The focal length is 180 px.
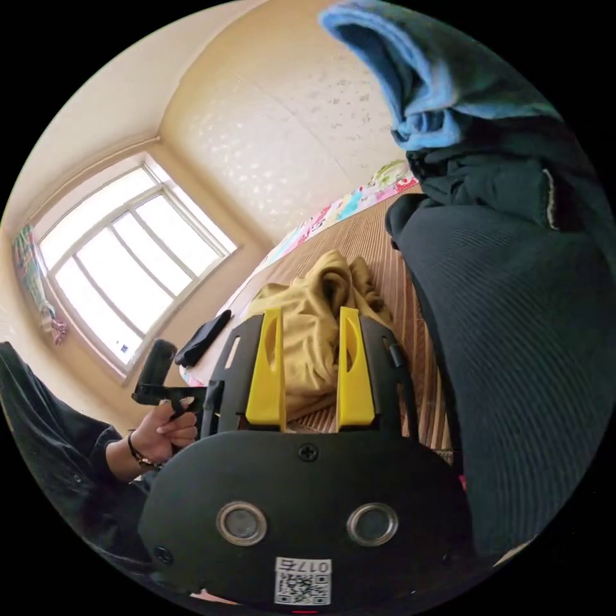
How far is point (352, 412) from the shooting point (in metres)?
0.061

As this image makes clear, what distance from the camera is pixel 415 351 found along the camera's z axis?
15.9 centimetres

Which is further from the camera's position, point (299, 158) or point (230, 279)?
point (230, 279)

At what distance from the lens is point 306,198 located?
1.498 metres

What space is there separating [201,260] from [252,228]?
0.736m

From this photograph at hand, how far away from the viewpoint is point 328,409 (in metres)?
0.177

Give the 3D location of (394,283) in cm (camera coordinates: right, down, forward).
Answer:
(13.4, -4.7, 25.3)

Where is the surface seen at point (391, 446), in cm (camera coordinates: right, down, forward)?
(2.7, 4.2, 4.4)

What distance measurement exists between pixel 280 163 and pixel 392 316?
179.7cm

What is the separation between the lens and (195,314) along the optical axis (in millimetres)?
1500

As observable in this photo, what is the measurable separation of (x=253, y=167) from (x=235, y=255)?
38.41 inches

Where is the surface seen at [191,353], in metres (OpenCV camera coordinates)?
(-0.535, 0.180, 0.713)

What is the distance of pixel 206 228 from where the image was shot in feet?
5.916

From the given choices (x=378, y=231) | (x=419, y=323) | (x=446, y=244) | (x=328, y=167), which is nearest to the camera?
(x=446, y=244)

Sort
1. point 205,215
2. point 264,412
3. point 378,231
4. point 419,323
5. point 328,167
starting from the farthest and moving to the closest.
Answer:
point 205,215 > point 328,167 > point 378,231 > point 419,323 > point 264,412

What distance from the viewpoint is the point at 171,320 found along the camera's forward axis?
1.360 metres

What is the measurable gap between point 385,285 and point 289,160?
1.677m

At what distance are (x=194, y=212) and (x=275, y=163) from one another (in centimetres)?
115.8

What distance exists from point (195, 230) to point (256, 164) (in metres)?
1.031

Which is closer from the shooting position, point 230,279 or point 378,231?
point 378,231

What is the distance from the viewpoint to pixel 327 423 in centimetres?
16.5

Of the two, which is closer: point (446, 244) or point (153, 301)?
point (446, 244)

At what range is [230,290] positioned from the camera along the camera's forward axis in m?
1.753
